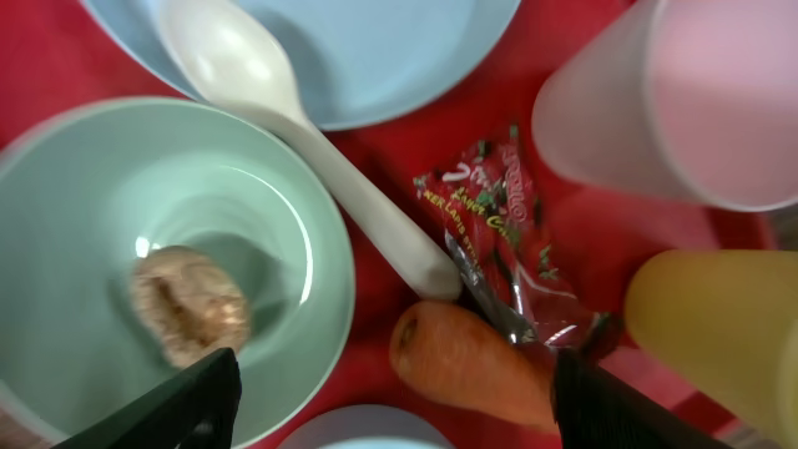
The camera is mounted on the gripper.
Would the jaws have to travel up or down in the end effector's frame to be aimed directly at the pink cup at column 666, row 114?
up
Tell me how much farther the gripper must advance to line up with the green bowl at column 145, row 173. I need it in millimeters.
about 80 mm
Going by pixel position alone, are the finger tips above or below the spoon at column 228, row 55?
below
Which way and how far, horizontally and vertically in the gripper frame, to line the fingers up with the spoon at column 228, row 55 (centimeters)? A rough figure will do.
left 6 cm / up 6 cm
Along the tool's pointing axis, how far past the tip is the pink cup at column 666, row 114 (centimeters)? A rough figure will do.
about 4 cm
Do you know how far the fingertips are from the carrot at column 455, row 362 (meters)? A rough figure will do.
about 0.07 m
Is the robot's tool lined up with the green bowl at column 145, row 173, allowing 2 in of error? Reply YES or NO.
NO
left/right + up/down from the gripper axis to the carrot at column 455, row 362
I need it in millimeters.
right 22 mm / down 44 mm
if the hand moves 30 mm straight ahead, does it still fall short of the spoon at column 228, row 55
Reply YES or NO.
YES
